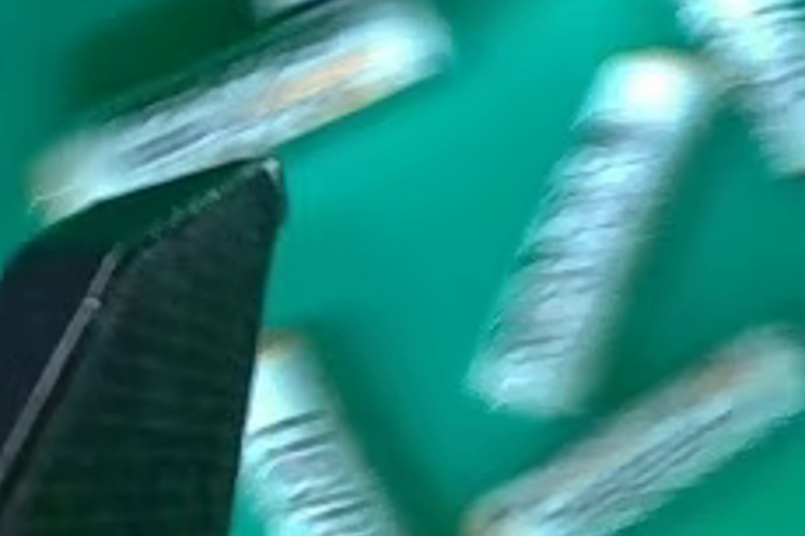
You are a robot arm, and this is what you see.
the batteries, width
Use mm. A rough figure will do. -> approx. 17 mm
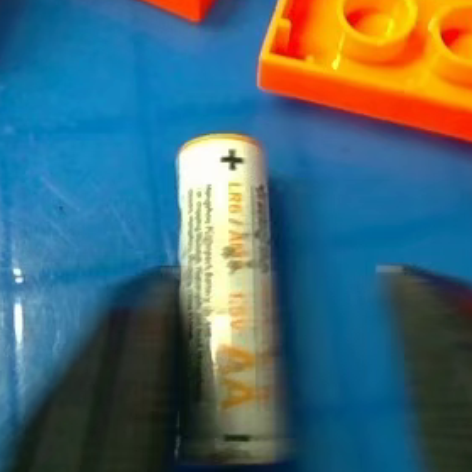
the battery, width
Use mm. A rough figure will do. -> approx. 14 mm
